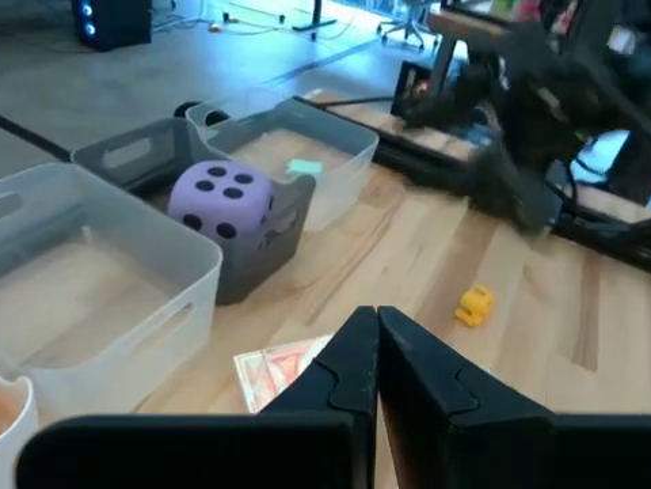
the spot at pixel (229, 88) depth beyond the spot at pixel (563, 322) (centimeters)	254.0
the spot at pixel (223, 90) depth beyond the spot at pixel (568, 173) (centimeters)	236.2
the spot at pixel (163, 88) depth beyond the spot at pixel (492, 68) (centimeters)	249.1
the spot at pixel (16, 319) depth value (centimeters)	34.7
